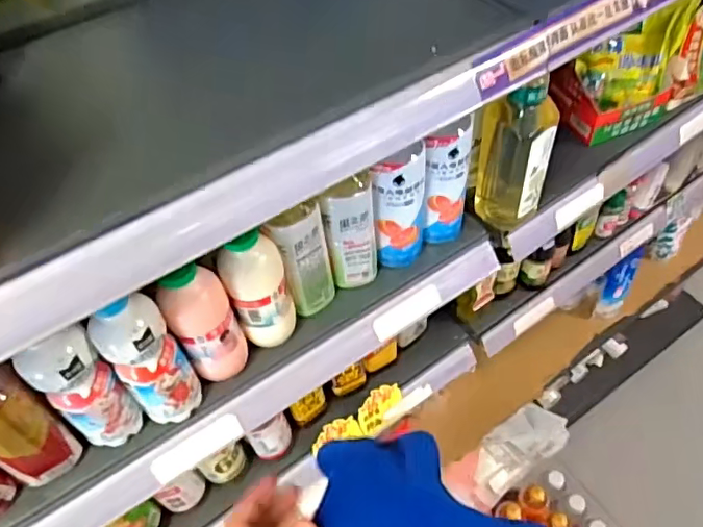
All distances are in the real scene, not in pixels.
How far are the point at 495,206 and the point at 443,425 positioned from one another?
0.546m

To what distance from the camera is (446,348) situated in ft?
3.170

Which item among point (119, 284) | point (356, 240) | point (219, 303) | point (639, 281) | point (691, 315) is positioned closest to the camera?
point (119, 284)

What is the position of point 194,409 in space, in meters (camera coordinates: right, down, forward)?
(-0.168, 0.157, 0.626)

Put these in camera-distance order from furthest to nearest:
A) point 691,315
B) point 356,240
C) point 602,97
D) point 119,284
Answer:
1. point 691,315
2. point 602,97
3. point 356,240
4. point 119,284

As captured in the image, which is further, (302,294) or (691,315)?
(691,315)

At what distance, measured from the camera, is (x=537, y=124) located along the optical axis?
0.639 m

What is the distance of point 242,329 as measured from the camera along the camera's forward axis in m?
0.636

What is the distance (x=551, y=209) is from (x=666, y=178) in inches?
15.99

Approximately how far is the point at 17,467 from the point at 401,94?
1.606ft

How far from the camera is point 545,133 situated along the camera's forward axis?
649mm

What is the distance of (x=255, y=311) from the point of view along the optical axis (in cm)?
61.2

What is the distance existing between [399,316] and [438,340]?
0.278 m

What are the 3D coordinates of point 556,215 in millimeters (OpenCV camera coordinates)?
(281, -66, 784)

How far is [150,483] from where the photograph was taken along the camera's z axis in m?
0.614

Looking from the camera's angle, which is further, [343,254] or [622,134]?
[622,134]

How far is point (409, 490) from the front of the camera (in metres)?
0.340

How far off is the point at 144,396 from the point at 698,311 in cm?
160.7

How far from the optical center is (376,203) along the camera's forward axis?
65.0 cm

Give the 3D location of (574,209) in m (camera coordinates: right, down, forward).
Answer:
(0.310, -0.074, 0.795)

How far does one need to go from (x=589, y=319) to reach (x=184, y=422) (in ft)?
3.137

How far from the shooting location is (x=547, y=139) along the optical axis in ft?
2.156

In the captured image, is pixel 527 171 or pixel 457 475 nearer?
pixel 527 171
